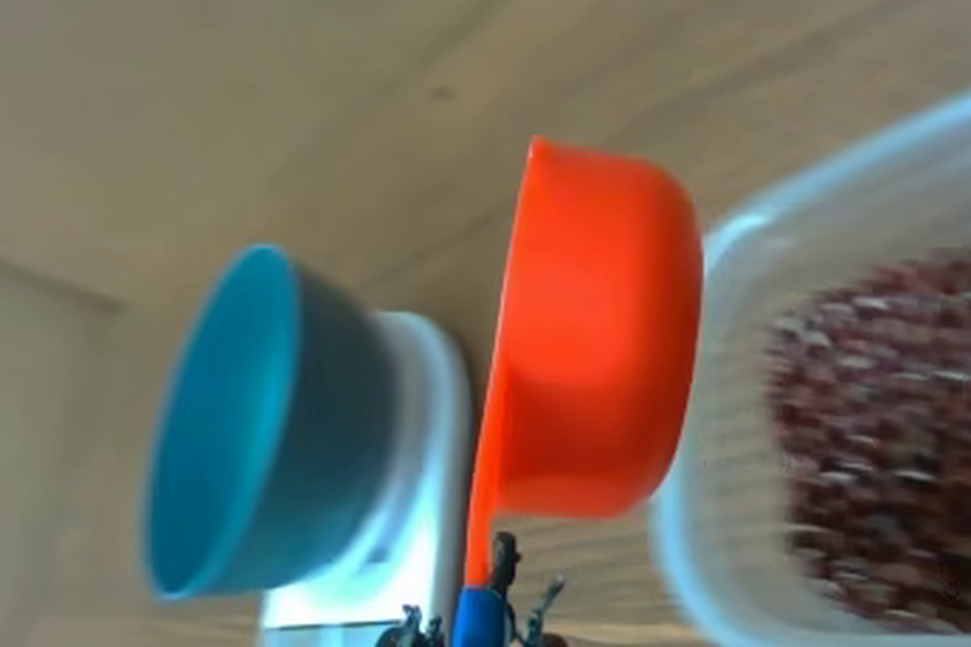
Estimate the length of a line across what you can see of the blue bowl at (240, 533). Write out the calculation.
Real size ≈ 13.7 cm
Edges: (227, 593), (323, 281)
Size in the image = √((323 - 227)² + (593 - 281)²) = 326 px
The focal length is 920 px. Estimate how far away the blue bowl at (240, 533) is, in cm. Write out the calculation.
Depth = focal length · real size / size in the image = 920 · 13.7 / 326 = 38.7 cm
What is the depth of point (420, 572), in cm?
39.7
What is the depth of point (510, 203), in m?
0.474
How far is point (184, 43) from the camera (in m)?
0.646
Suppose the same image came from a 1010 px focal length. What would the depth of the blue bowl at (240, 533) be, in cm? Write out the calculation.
Depth = focal length · real size / size in the image = 1010 · 13.7 / 326 = 42.4 cm
